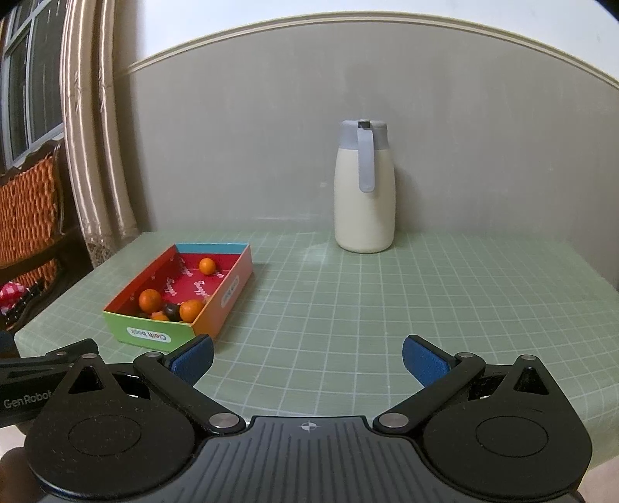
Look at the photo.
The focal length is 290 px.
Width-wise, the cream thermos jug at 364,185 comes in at 119 millimeters.
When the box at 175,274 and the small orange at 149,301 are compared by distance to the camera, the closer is the small orange.
